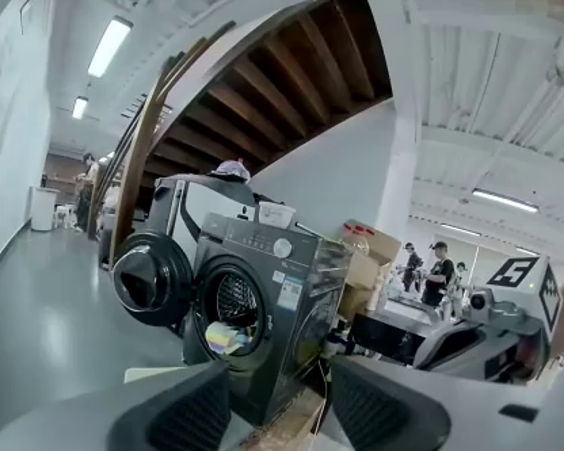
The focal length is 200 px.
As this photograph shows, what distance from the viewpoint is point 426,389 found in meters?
0.042

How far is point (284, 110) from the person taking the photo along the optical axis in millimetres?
1886

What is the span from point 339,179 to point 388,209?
62.3 cm

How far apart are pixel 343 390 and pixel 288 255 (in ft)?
1.902

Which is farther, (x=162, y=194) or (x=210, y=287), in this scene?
(x=162, y=194)

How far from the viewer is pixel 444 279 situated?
2.421 meters

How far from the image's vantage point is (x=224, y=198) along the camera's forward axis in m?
1.224

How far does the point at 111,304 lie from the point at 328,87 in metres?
2.678

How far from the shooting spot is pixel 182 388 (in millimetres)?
56

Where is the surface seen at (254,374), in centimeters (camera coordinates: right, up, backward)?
(-10.7, -57.4, -66.2)

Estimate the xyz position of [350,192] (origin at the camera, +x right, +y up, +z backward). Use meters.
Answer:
(0.705, 0.345, -2.075)

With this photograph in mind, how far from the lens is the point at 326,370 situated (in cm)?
103.3

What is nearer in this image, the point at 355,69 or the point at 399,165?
the point at 355,69

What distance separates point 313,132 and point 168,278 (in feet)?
7.018

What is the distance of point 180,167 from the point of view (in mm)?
2212

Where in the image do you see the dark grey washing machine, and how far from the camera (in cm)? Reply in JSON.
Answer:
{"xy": [273, 299], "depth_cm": 65.8}

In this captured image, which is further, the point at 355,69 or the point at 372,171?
the point at 372,171

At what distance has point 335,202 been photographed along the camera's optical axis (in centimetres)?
213.6
